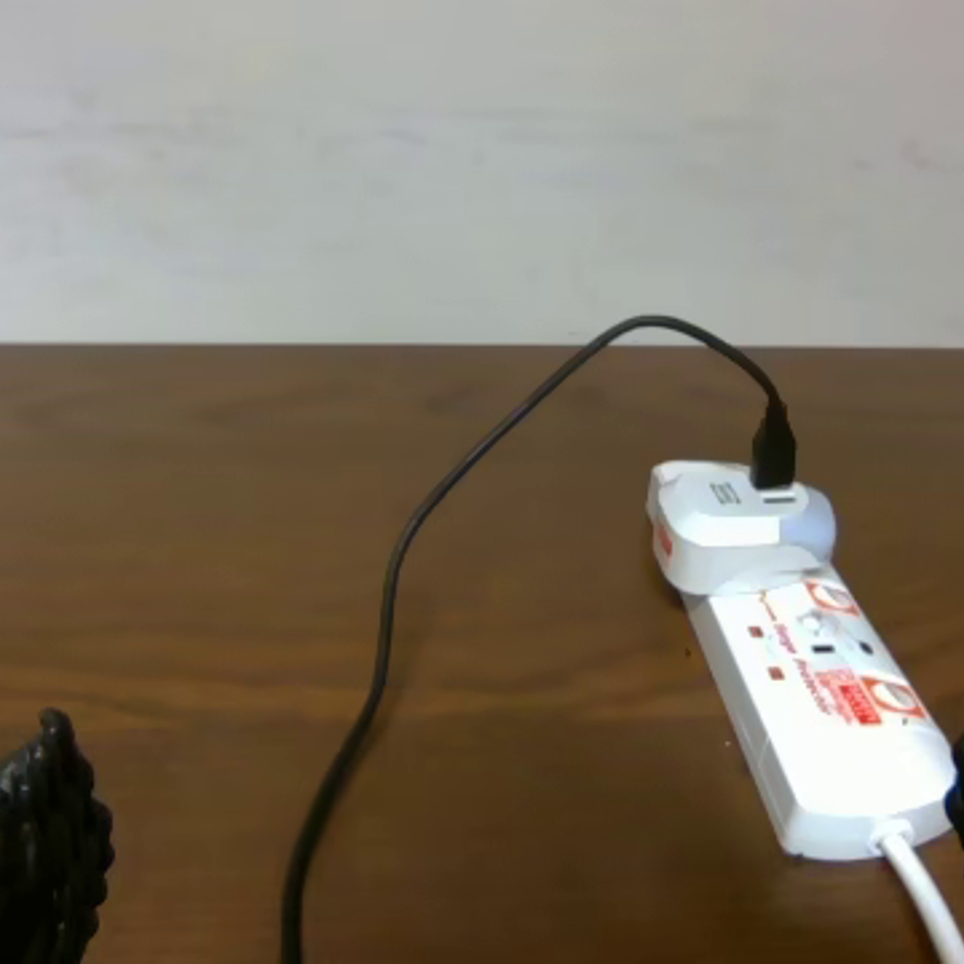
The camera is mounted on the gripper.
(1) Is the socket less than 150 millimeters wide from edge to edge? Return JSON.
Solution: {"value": true}
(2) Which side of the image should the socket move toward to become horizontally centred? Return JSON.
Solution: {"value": "left"}
